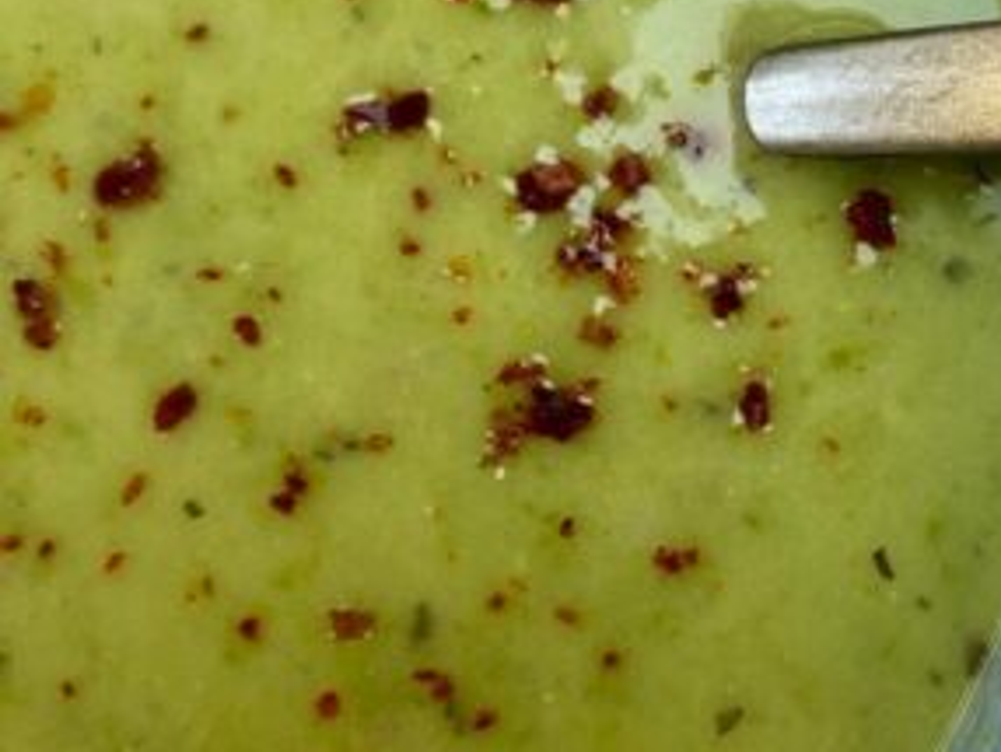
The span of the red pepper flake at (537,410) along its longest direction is 1 cm.
